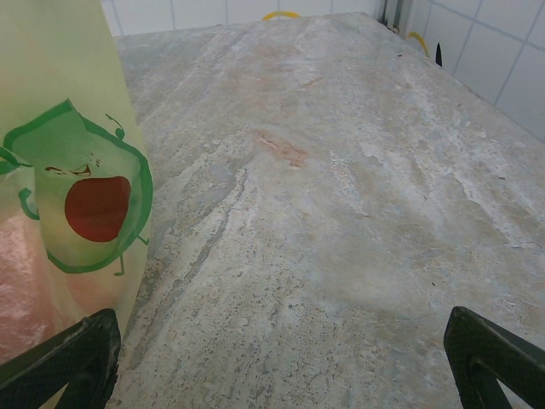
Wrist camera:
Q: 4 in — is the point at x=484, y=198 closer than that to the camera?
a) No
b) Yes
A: a
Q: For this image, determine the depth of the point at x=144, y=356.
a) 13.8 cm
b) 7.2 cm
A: a
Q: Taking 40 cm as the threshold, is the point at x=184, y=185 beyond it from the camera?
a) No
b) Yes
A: a
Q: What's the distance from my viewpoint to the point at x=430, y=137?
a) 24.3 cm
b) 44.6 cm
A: a
